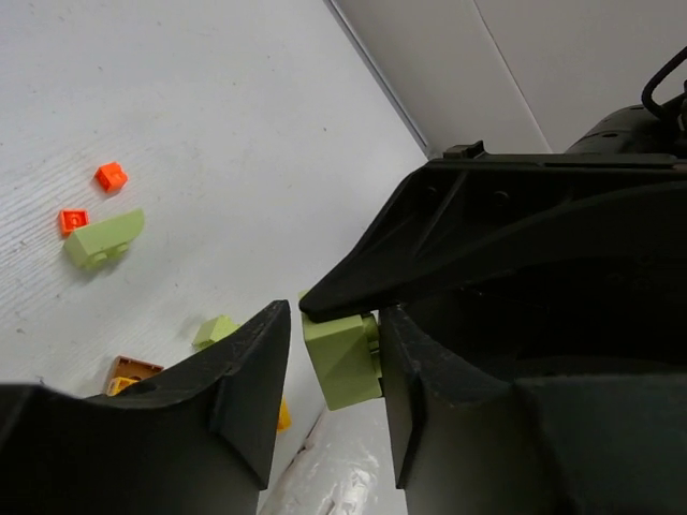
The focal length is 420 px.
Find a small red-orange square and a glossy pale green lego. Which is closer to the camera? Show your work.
Small red-orange square: pixel (111, 176), depth ~ 30.7 cm
Glossy pale green lego: pixel (101, 241), depth ~ 27.6 cm
Compare the depths: 27.6 < 30.7
Answer: glossy pale green lego
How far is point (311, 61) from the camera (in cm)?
53.5
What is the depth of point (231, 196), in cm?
39.2
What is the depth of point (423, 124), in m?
0.712
